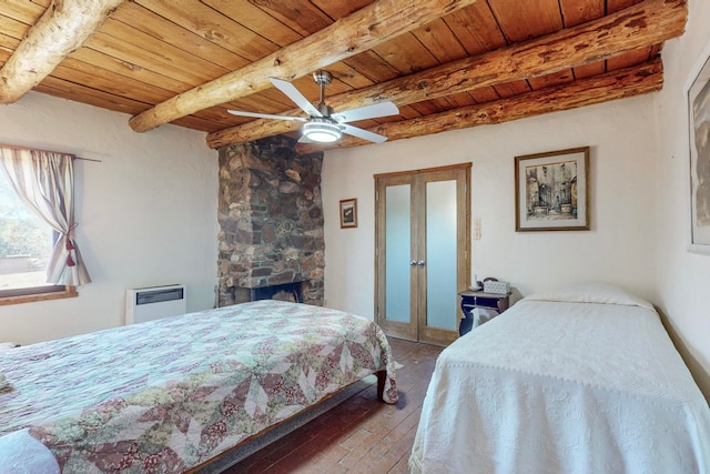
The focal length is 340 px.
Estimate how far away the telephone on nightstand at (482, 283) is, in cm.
370.1
